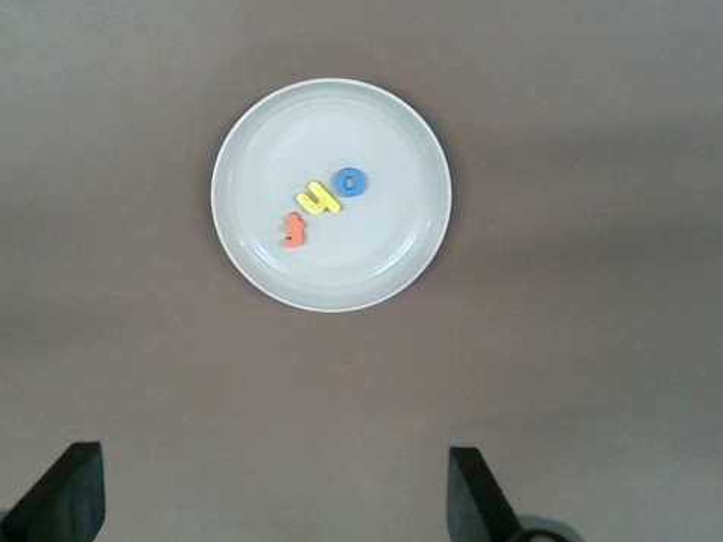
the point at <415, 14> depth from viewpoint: 456 mm
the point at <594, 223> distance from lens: 521 mm
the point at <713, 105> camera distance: 487 mm
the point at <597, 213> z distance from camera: 518 mm
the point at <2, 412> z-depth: 579 mm
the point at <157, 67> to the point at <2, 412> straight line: 388 mm
